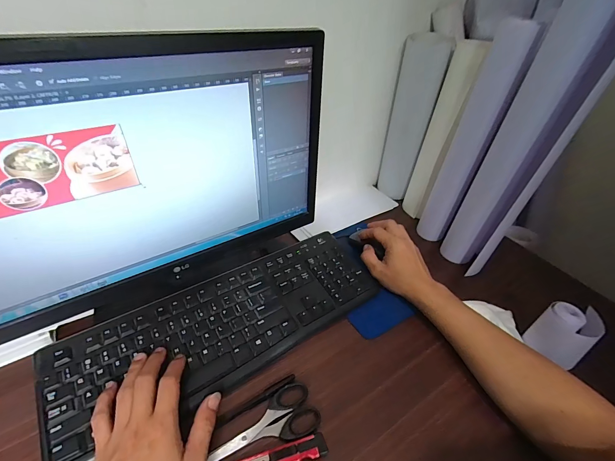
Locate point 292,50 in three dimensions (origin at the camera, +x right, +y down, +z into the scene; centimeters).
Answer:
(-1.7, -20.2, 33.9)

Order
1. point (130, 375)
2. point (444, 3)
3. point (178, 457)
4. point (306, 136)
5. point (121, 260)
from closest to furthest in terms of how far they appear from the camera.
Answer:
point (178, 457)
point (130, 375)
point (121, 260)
point (306, 136)
point (444, 3)

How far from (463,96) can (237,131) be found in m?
0.37

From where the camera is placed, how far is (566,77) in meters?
0.36

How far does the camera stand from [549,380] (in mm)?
332

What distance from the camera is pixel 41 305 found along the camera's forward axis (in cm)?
32.6

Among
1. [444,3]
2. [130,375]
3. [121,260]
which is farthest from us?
[444,3]

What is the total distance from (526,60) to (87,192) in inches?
20.85

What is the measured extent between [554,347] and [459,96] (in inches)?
15.85

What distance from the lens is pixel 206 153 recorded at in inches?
14.23

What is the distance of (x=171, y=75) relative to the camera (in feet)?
0.94

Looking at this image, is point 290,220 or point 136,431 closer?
point 136,431

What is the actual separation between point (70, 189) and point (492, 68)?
536 millimetres

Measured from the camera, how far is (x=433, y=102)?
0.56 metres

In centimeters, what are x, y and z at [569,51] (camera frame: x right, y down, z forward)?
(29.7, -20.3, 34.4)

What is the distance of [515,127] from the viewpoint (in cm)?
42.3

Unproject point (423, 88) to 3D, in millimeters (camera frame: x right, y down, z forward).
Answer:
(210, -257, 550)

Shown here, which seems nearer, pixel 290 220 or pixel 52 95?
pixel 52 95

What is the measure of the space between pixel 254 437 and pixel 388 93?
0.61 metres

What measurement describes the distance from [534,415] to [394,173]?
1.605 ft

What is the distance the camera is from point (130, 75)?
10.55 inches

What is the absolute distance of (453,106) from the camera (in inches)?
20.25
